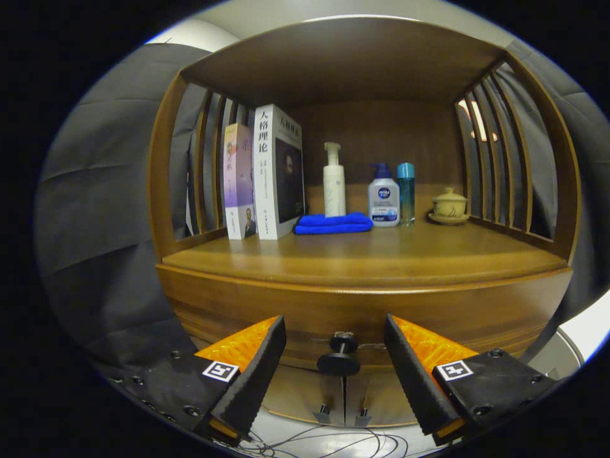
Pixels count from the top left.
Measure the slim teal bottle at column 406, row 193 to the small lidded teacup at column 449, row 205, straight line. Reply in plain English.
The distance of the slim teal bottle at column 406, row 193 from the small lidded teacup at column 449, row 205 is about 3.6 inches.

Say whether the spot at column 445, row 201 is located less than 8 inches from the camera that shot this. (yes/no)
No.

distance camera the slim teal bottle at column 406, row 193
Reply in plain English.
From the lens, the slim teal bottle at column 406, row 193 is about 14.3 inches away.

Which of the small lidded teacup at column 449, row 205 and the wooden cabinet at column 365, row 305 is at the front, depth-wise? Reply in plain English.
Between the small lidded teacup at column 449, row 205 and the wooden cabinet at column 365, row 305, the one that comes first in depth is the wooden cabinet.

what depth is the countertop at column 365, row 257 at
Reply in plain English.
The estimated depth of the countertop at column 365, row 257 from the camera is 8.4 inches.

